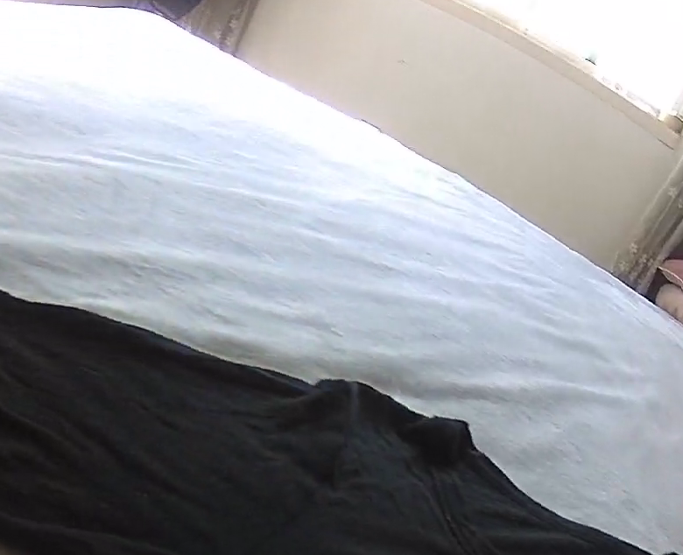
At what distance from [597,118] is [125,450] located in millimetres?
2278

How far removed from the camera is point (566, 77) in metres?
2.168

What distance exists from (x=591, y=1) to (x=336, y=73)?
40.07 inches

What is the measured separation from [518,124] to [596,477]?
2.008m

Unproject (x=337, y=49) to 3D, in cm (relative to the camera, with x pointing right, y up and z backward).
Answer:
(1.1, 85.0, -233.3)

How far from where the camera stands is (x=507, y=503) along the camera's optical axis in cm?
31.3

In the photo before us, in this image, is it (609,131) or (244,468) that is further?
(609,131)

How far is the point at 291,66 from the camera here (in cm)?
238.9

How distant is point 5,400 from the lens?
206 millimetres

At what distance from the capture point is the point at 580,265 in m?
1.184

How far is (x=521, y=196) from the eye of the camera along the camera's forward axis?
2280 millimetres

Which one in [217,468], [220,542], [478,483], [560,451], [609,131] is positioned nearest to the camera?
[220,542]

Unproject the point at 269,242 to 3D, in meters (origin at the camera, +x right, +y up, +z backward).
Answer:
(-0.052, 0.026, -0.478)

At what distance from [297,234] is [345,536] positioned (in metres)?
0.320

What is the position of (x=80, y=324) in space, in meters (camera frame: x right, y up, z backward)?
(-0.111, -0.018, -0.264)

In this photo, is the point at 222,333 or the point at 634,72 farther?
the point at 634,72

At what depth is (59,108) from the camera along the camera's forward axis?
1.849ft

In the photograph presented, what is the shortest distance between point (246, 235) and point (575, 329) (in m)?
0.428

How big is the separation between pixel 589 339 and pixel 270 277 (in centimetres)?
45.1

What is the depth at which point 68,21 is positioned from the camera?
101.9cm

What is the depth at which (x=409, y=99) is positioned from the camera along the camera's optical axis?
2.317 metres

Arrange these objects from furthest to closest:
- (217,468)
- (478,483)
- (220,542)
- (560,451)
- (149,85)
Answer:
(149,85), (560,451), (478,483), (217,468), (220,542)

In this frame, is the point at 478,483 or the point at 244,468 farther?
the point at 478,483
